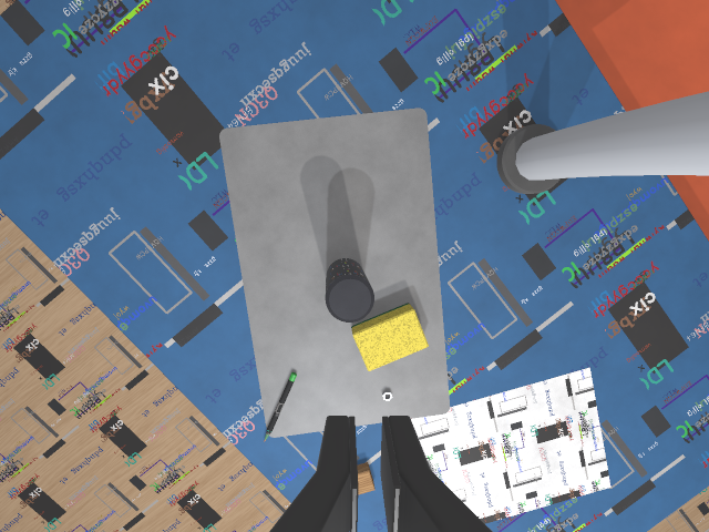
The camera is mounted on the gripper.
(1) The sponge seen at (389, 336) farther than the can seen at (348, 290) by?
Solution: 11.3 cm
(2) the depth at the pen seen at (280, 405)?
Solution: 58.0 cm
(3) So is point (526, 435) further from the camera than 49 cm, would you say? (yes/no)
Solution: yes
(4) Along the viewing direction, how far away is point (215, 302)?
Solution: 55.9 cm
